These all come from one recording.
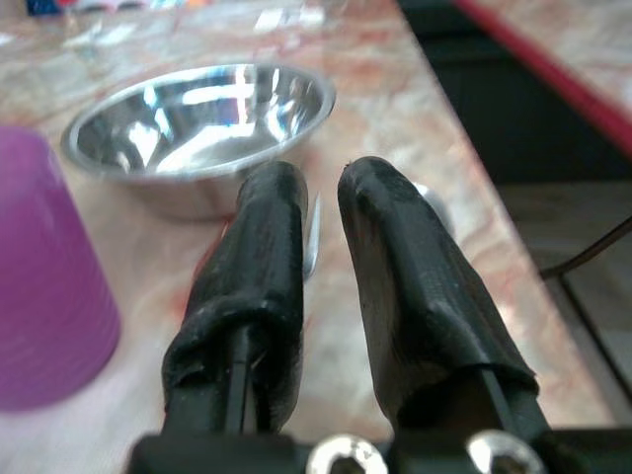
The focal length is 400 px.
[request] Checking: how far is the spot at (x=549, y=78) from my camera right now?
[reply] The spot at (x=549, y=78) sits about 331 millimeters away.
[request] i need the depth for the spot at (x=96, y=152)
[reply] I'd say 216 millimeters.
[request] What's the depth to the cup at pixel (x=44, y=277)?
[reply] It's about 119 millimeters away.
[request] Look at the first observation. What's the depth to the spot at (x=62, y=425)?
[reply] Roughly 135 millimeters from the viewpoint.
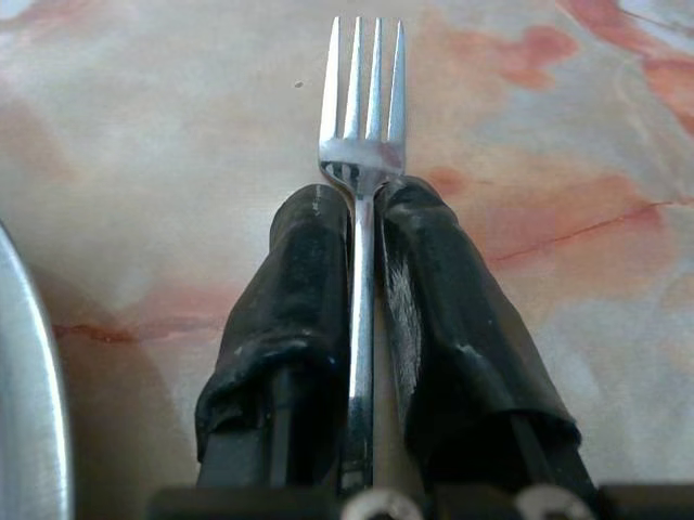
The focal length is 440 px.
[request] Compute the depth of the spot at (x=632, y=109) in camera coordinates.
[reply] Approximately 138 millimeters.
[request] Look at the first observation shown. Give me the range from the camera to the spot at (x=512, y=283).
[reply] Its depth is about 168 millimeters.
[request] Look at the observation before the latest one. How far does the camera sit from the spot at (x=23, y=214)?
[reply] Roughly 108 millimeters.
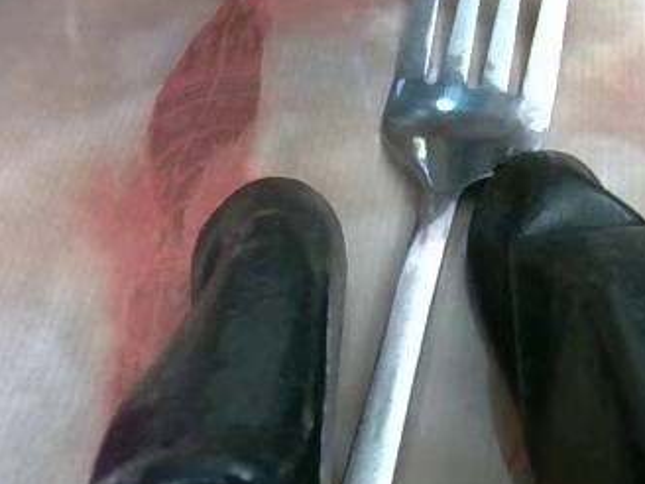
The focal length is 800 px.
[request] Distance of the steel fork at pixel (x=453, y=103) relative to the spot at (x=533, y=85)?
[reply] 13 millimeters
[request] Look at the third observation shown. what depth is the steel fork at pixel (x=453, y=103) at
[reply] 106 millimeters from the camera.
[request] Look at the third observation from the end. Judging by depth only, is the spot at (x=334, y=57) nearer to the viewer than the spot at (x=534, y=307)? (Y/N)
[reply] N
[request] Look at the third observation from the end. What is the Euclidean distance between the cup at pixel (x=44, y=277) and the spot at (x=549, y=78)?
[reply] Somewhere around 385 millimeters.
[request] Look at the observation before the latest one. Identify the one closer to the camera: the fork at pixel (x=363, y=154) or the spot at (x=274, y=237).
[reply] The spot at (x=274, y=237), I think.
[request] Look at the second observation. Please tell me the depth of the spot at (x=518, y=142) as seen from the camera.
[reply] Close to 127 millimeters.
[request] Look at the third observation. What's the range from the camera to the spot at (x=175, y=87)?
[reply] Estimated at 121 millimeters.
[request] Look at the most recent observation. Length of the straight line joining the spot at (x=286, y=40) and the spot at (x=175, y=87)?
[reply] About 18 millimeters apart.
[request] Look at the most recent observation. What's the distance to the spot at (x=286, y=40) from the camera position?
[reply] Maybe 122 millimeters.
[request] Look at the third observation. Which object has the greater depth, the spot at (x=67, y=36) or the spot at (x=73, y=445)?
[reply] The spot at (x=67, y=36), by depth.
